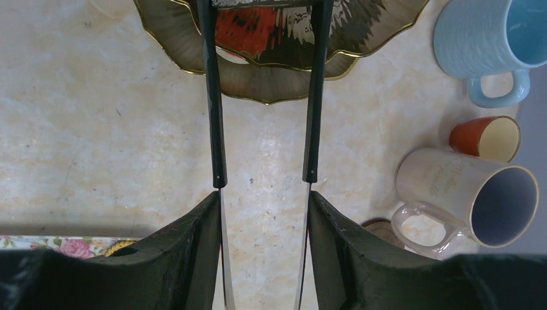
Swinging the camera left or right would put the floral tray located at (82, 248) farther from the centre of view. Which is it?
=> right
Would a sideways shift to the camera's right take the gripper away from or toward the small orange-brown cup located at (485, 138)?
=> toward
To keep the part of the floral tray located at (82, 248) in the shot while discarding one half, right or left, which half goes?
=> right
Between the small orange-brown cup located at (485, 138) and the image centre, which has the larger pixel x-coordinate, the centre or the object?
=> the object
